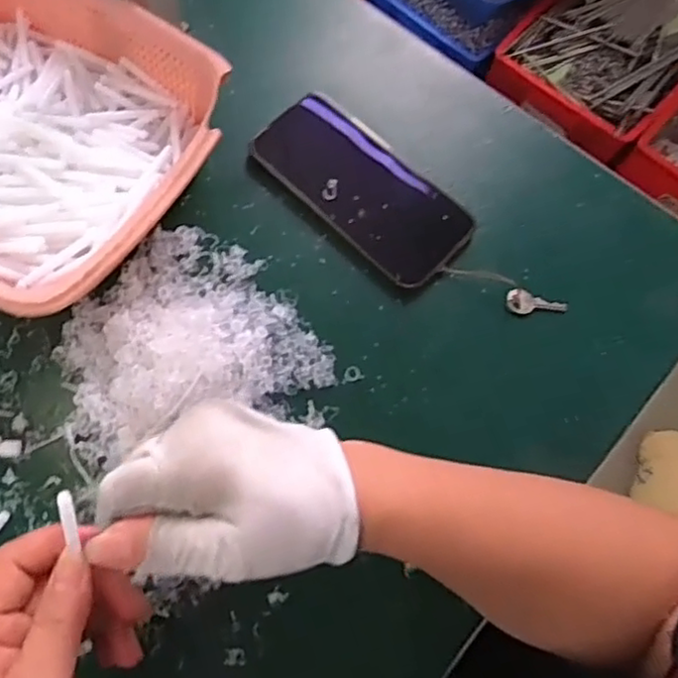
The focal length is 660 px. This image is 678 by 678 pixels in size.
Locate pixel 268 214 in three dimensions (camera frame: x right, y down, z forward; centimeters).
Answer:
(-5.2, -9.1, 46.2)

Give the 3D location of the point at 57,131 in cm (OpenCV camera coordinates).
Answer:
(-19.2, -14.2, 41.5)

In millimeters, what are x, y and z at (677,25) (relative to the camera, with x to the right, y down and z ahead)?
(593, -563, 1191)

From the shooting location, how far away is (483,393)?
44.5 centimetres

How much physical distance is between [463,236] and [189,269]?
188 millimetres

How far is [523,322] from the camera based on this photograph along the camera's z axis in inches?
18.07

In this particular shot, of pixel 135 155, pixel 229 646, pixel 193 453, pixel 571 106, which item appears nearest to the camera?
pixel 193 453

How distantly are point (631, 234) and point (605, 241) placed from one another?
1.8cm

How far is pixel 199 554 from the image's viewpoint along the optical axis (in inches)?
11.14

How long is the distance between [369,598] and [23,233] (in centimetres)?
30.0

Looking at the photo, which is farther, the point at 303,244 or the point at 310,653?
the point at 303,244

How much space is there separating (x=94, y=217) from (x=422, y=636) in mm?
312

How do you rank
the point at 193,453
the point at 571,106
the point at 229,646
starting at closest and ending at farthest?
the point at 193,453 → the point at 229,646 → the point at 571,106

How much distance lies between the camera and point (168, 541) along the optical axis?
281mm

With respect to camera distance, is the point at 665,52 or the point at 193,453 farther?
the point at 665,52

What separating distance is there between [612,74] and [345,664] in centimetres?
114.2

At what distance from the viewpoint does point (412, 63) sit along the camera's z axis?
1.687ft

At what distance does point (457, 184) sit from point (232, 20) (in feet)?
0.90

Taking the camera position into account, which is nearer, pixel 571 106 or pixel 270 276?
pixel 270 276

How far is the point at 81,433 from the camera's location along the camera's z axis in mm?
399

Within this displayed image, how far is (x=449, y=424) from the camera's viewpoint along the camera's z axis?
1.427 feet

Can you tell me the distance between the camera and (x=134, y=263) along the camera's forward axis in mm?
431

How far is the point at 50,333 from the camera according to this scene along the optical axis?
42.0 cm
